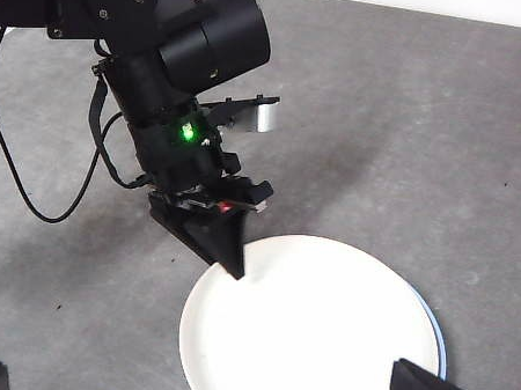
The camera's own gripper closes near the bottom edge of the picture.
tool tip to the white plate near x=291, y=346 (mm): 338
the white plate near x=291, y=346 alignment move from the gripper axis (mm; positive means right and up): (79, -166)
